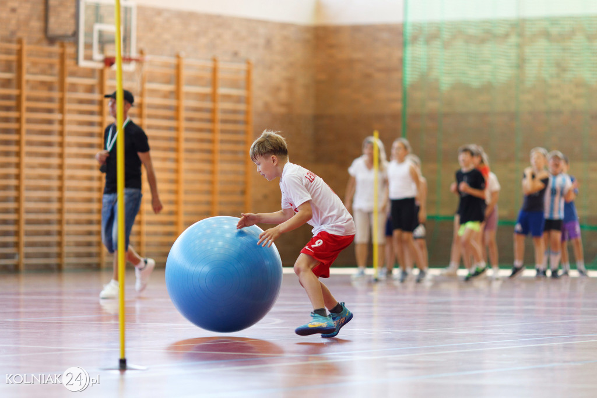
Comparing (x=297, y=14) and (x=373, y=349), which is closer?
(x=373, y=349)

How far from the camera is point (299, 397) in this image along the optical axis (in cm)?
534

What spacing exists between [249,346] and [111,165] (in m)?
5.54

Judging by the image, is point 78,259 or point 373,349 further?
point 78,259

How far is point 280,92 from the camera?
27170 millimetres

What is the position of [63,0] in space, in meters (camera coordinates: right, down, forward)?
(-3.84, -3.25, 22.89)

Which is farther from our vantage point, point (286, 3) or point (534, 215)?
point (286, 3)

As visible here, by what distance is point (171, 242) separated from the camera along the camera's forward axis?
976 inches

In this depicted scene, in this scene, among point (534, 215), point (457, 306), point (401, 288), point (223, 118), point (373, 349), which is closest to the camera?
point (373, 349)

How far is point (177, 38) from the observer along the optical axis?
2499cm

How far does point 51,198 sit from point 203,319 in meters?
15.0

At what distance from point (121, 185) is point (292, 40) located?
69.6 ft

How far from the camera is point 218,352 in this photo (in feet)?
24.5

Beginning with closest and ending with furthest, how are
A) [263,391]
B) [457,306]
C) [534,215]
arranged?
[263,391] → [457,306] → [534,215]

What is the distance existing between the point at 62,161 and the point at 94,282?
5.67 metres

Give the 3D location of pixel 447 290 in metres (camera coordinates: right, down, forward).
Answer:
(1.66, 1.02, 15.61)

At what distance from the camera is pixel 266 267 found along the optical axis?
328 inches

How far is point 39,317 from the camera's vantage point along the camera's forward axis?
10.3 meters

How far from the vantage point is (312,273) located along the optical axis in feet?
27.8

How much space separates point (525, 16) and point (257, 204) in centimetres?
646

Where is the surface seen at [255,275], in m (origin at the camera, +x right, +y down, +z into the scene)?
(-0.25, 0.45, 8.18)

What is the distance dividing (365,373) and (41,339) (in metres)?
2.60

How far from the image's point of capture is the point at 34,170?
890 inches
